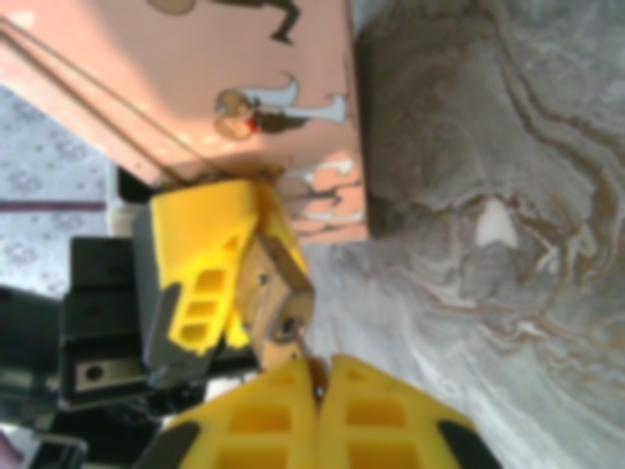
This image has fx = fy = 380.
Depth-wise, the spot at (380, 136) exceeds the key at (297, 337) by 14 centimetres.
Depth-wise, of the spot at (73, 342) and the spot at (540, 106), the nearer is the spot at (540, 106).
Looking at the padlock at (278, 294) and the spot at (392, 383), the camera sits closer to the spot at (392, 383).
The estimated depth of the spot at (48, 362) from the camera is 18 centimetres.
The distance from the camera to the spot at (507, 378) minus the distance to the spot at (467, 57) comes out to -3 centimetres.
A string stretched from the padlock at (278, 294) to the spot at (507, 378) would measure 8 centimetres.
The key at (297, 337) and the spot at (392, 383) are 3 centimetres apart.
